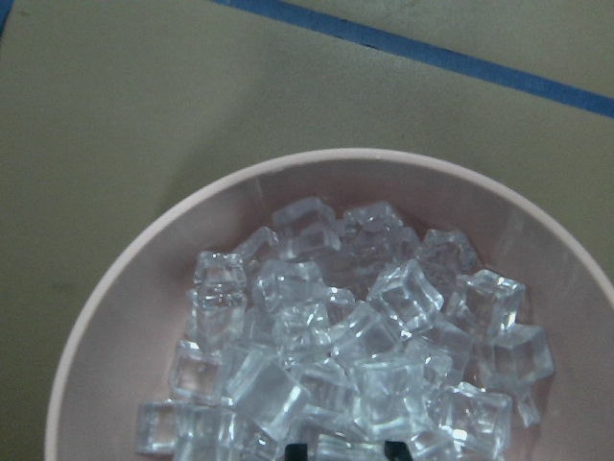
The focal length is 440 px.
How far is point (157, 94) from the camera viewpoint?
0.235 m

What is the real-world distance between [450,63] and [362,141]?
0.063 m

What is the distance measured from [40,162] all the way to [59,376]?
140 millimetres

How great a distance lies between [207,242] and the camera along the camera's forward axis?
0.178 m

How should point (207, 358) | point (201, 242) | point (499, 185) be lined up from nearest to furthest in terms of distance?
point (499, 185) < point (201, 242) < point (207, 358)

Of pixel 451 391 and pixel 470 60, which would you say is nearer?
pixel 451 391

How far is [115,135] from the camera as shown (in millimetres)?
236

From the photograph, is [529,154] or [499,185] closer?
[499,185]

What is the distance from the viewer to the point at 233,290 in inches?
7.46

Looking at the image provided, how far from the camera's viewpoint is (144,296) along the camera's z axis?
16.5cm

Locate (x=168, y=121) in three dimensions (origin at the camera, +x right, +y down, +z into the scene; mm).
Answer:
(-74, -57, 236)

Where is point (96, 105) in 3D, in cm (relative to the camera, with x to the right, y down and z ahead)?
(-11.2, -6.6, 23.5)

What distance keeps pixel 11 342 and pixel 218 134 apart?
6.23 inches

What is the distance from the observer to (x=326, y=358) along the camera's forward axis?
17.4 centimetres

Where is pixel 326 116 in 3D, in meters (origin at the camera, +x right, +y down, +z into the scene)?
(0.010, -0.060, 0.237)

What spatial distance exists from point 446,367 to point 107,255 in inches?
7.02

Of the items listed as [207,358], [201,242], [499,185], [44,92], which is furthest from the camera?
[44,92]

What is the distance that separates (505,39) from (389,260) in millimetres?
144

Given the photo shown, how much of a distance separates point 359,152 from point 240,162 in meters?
0.111

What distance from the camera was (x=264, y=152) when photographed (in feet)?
0.778

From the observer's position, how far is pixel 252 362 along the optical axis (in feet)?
0.550

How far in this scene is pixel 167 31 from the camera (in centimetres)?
23.4

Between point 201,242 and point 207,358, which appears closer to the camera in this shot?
point 201,242
